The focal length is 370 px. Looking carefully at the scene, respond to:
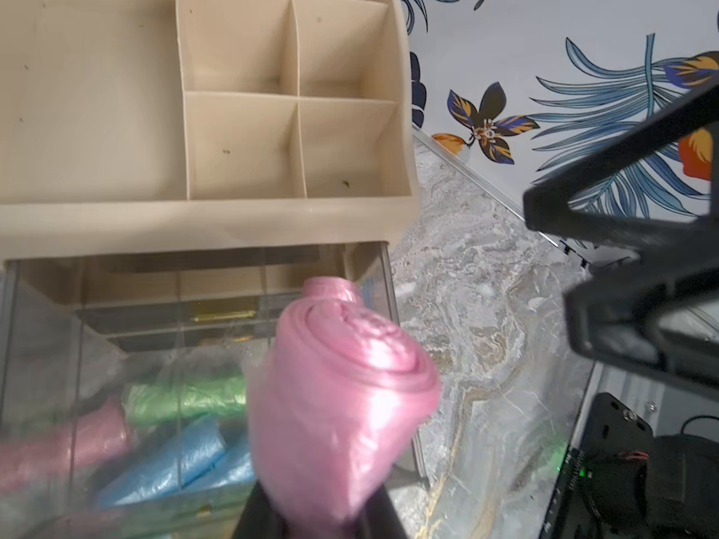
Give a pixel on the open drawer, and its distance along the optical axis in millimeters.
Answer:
[41,314], 167 millimeters

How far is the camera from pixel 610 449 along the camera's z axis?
0.453 meters

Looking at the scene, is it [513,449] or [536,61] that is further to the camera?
[536,61]

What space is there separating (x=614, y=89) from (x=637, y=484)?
0.389 metres

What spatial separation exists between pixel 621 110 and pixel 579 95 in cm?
4.8

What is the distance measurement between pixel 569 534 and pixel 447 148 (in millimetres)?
502

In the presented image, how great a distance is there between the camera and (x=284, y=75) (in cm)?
20.5

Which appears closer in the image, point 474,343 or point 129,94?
point 129,94

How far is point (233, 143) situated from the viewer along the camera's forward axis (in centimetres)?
19.3

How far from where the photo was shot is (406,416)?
84 mm

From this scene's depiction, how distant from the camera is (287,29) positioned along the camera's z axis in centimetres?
19.0

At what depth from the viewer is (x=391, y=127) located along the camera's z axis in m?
0.202

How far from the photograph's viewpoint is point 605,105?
46.9cm

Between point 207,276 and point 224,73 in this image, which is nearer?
point 224,73

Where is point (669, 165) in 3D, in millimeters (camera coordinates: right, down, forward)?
(361, -115, 475)

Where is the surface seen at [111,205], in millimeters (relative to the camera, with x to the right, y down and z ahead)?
(-103, -25, 143)

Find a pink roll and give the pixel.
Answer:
(339,384)

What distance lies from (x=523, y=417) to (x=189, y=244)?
421mm

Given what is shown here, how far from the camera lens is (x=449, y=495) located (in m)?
0.391
